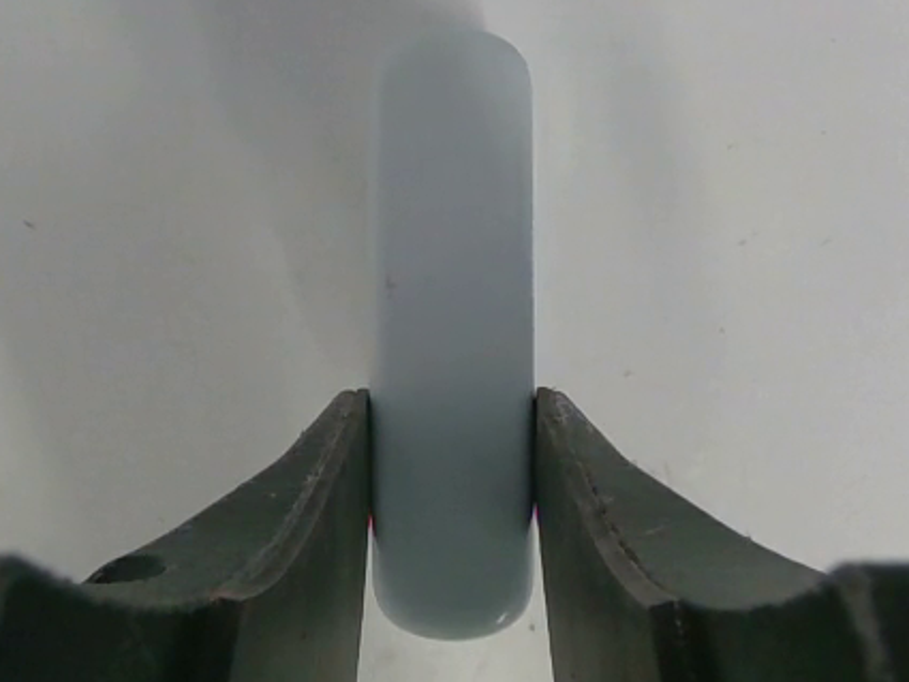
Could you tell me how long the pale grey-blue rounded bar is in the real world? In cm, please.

10.0 cm.

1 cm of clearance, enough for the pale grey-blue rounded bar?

Nope.

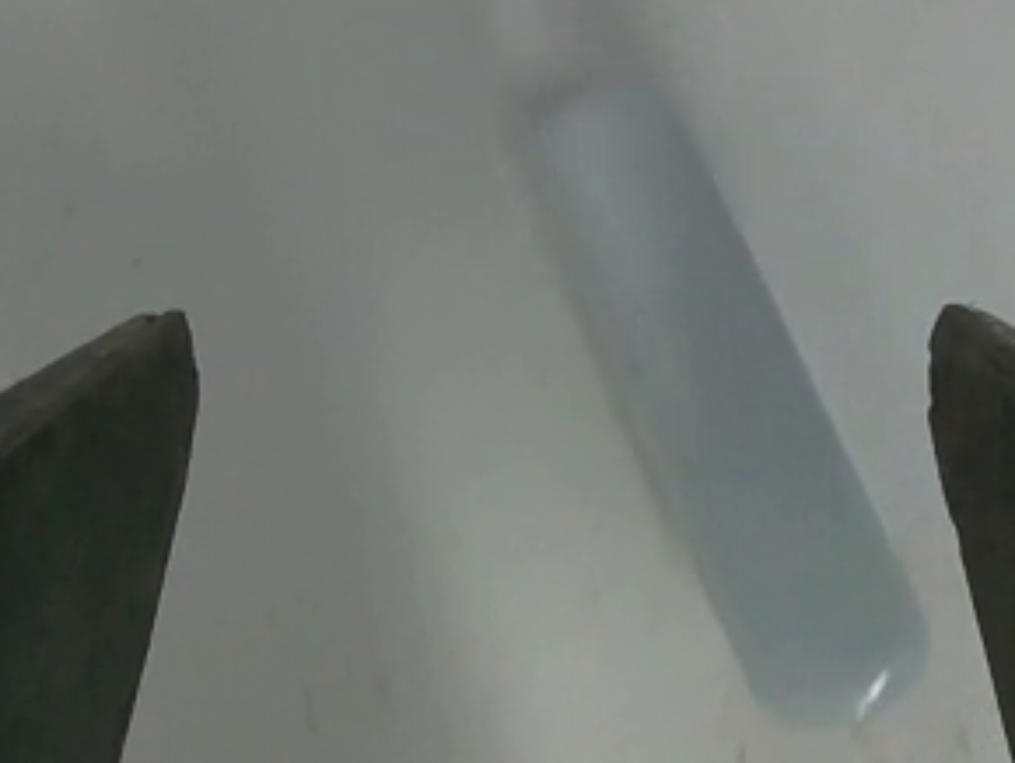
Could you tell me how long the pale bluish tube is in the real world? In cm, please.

12.1 cm.

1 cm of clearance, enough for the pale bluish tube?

Nope.

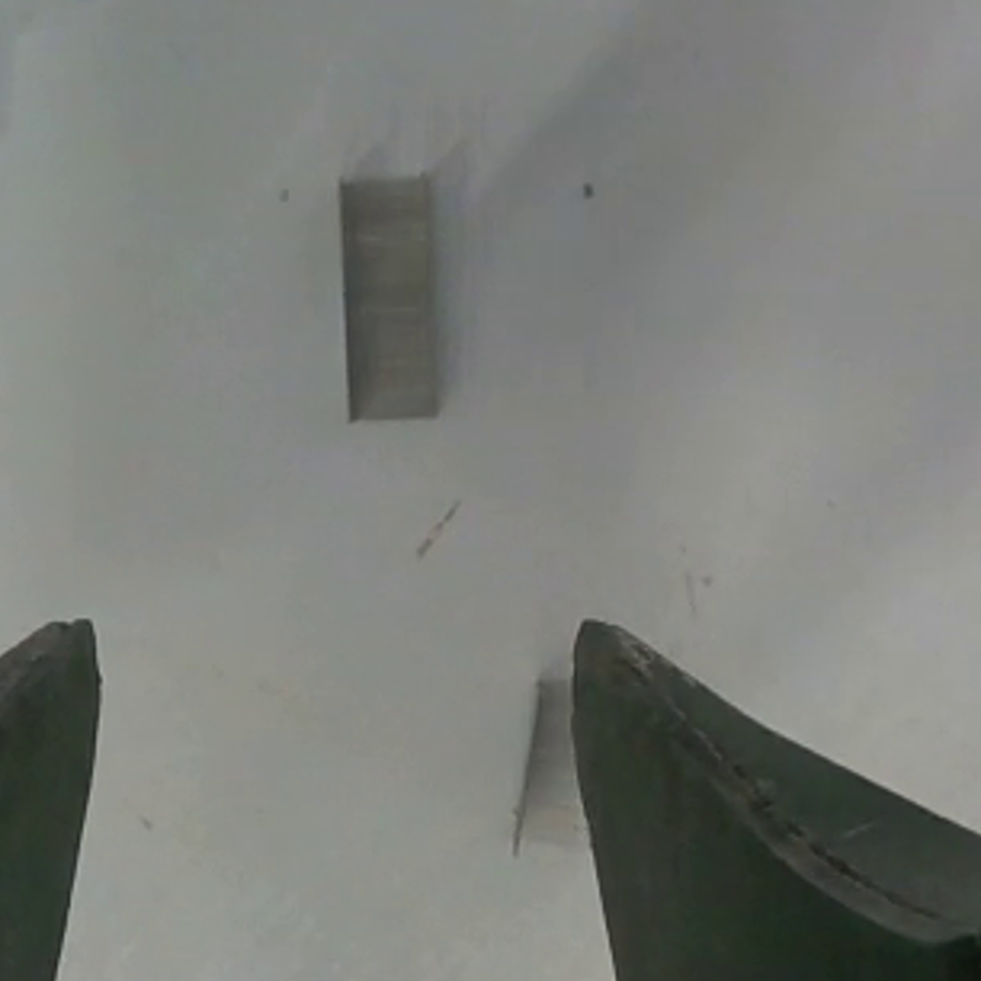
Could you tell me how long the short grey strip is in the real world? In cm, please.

3.6 cm.

